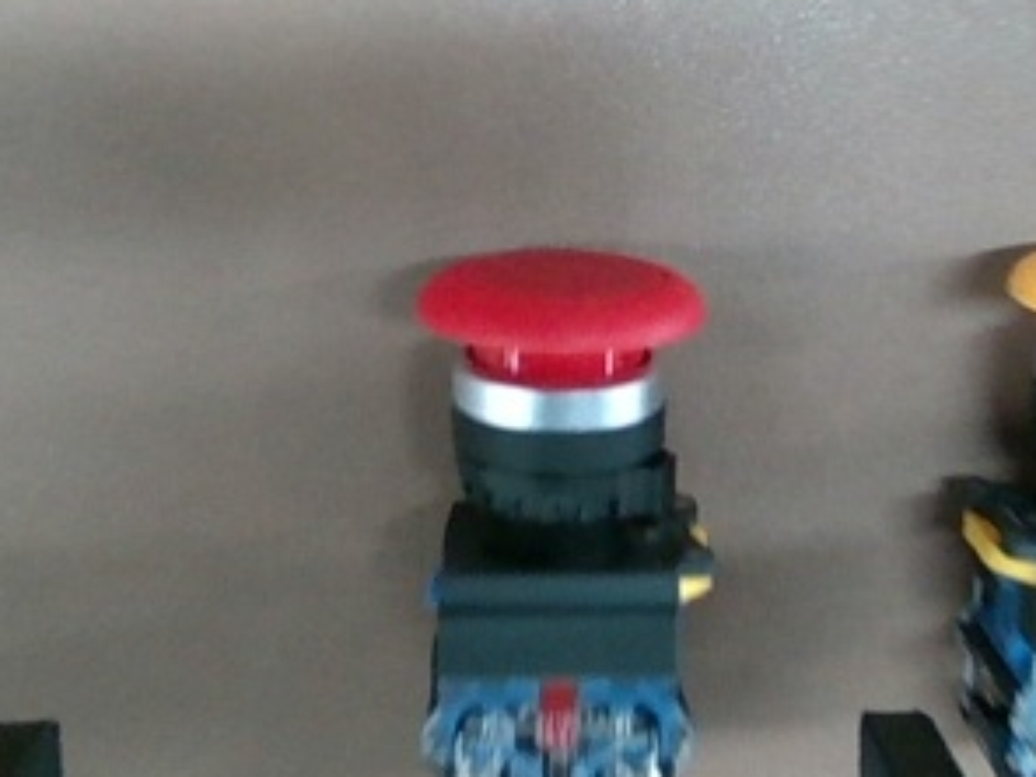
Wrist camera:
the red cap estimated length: 4 cm
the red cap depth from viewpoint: 18 cm
